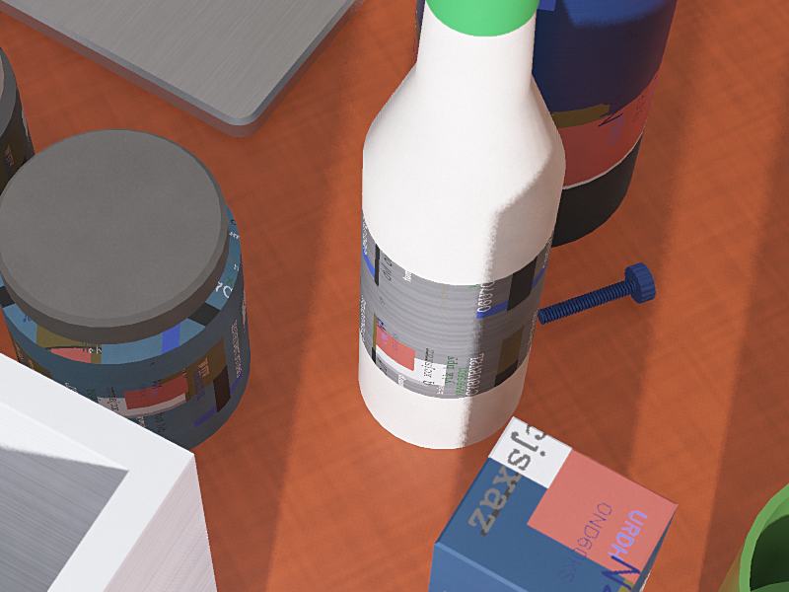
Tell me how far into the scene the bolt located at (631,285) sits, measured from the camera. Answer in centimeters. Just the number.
65.3

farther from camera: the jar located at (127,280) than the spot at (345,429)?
No

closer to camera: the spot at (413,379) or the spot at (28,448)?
spot at (28,448)

